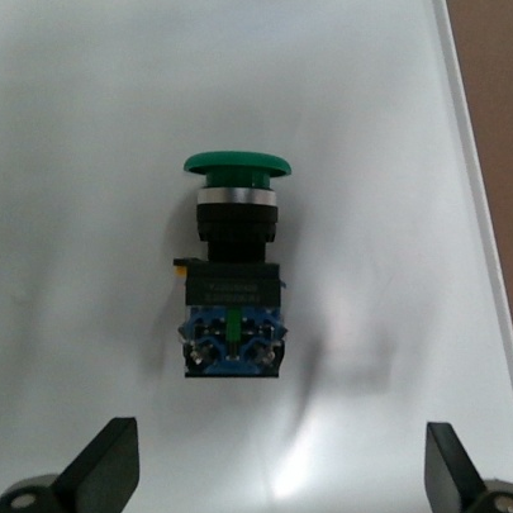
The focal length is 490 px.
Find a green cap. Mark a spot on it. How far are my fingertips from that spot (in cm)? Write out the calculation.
Where the fingertips would meet: at (286, 433), depth ≈ 16.4 cm
Green cap: at (227, 167), depth ≈ 17.1 cm
Ahead = object depth - fingertip depth = 17.1 - 16.4 = 0.7 cm
Right of the fingertips ≈ -2.1 cm
Down from the fingertips ≈ -9.0 cm
Straight-line distance = sqrt(ahead^2 + right^2 + down^2) = sqrt(0.7^2 + (-2.1)^2 + (-9.0)^2) = 9.3 cm
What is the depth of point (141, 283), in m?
0.20
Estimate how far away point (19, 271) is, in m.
0.19
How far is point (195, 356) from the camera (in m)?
0.17
